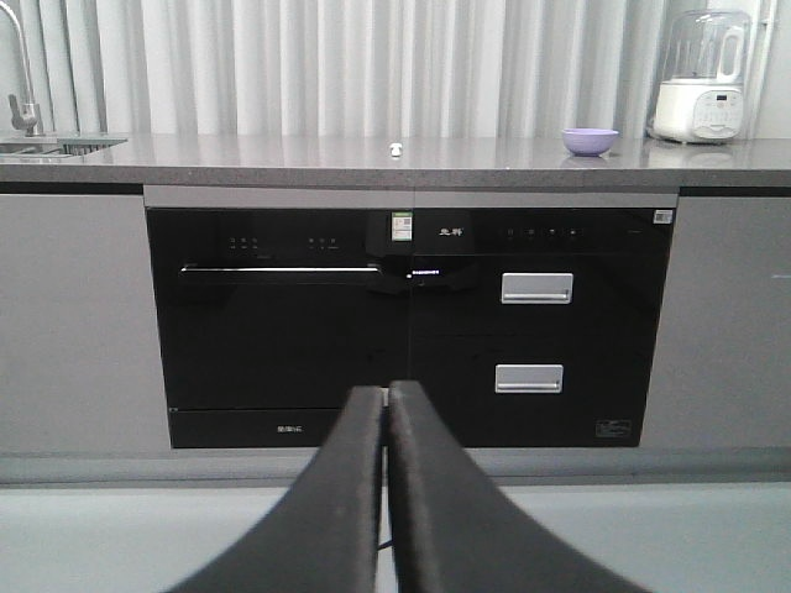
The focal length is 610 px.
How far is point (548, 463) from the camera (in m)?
1.59
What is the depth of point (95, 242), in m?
1.35
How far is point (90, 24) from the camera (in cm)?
182.9
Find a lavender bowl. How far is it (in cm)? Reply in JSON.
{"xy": [583, 141], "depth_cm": 147.0}
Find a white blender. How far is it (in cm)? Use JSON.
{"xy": [701, 99], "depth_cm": 169.2}
